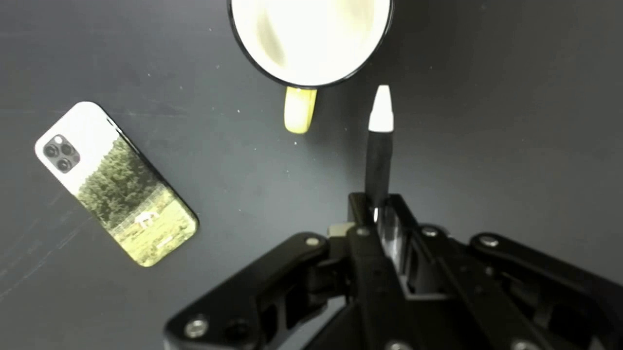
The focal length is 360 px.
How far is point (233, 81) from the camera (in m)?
0.30
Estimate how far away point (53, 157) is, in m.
0.32
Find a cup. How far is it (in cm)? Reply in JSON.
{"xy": [311, 43], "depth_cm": 28.4}
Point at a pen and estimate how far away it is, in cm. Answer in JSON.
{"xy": [380, 150], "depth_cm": 16.4}
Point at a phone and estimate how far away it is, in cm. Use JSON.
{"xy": [117, 187], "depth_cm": 32.7}
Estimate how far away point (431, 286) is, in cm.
10.7
